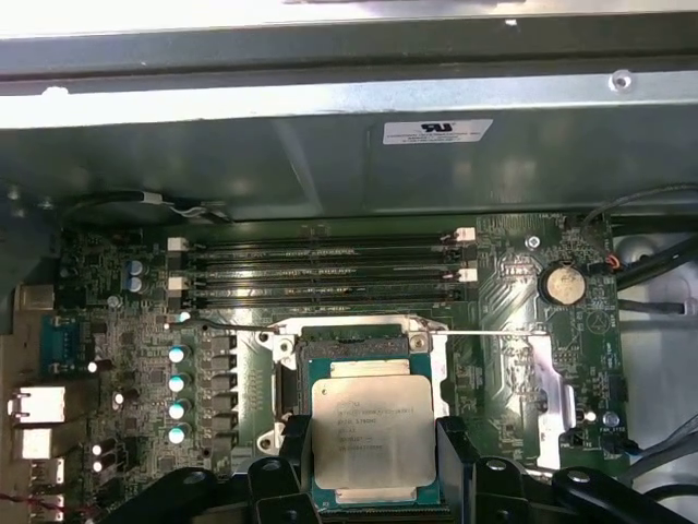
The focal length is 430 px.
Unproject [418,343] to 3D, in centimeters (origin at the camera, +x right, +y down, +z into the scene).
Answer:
(3.7, 4.0, 22.4)

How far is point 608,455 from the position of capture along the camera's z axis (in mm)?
224

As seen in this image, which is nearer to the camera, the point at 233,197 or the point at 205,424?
the point at 233,197

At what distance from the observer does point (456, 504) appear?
4.63 inches

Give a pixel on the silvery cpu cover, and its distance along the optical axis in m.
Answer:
(349,325), 0.231 m

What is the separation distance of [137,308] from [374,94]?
0.199 metres

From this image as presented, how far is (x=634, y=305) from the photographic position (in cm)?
24.1

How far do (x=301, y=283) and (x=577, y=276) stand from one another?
146 millimetres

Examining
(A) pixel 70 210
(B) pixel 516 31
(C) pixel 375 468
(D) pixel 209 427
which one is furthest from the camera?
(D) pixel 209 427

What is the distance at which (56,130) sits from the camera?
0.301 ft

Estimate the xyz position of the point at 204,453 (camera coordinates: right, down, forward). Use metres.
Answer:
(-0.075, 0.099, 0.228)

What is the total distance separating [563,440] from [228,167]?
213 millimetres

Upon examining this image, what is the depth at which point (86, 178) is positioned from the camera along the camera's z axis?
0.531 ft

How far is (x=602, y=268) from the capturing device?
0.747 ft

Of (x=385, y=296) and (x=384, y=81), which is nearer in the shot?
(x=384, y=81)

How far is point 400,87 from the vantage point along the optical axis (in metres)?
0.088

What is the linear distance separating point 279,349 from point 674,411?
221 mm

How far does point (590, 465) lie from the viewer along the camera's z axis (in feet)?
0.737
